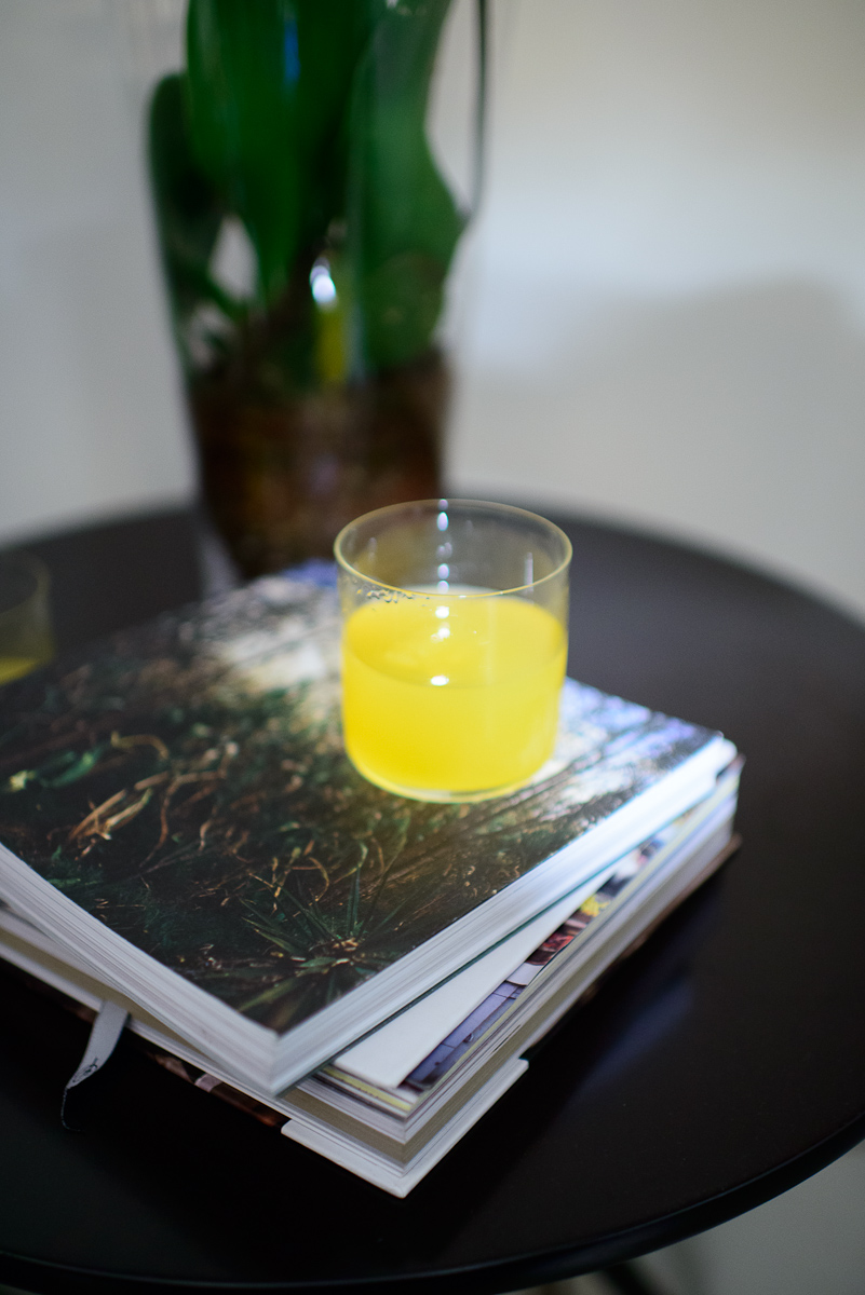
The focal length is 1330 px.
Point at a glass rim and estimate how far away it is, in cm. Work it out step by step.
Pixel: (440, 506)
Endpoints: (333, 545), (571, 545)
Span in pixels = 571 - 333 = 238 px
Real span ≈ 8.7 cm
Depth = focal length * real span / span in pixels = 1330 * 8.7 / 238 = 48.6 cm
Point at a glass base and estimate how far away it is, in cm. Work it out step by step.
Pixel: (436, 790)
Endpoints: (359, 772), (532, 779)
Span in pixels = sqrt((532 - 359)^2 + (779 - 772)^2) = 173 px
Real span ≈ 6.0 cm
Depth = focal length * real span / span in pixels = 1330 * 6.0 / 173 = 46.1 cm
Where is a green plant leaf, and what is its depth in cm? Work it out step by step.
Pixel: (180, 200)
Endpoints: (164, 78), (193, 309)
Span in pixels = sqrt((193 - 164)^2 + (309 - 78)^2) = 233 px
Real span ≈ 11.2 cm
Depth = focal length * real span / span in pixels = 1330 * 11.2 / 233 = 63.9 cm
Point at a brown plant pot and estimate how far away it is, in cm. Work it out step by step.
Pixel: (316, 459)
Endpoints: (205, 500), (446, 409)
Span in pixels = sqrt((446 - 205)^2 + (500 - 409)^2) = 258 px
Real span ≈ 12.9 cm
Depth = focal length * real span / span in pixels = 1330 * 12.9 / 258 = 66.5 cm
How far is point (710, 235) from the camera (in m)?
0.920
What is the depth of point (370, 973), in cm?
38.3
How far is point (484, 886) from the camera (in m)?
0.412
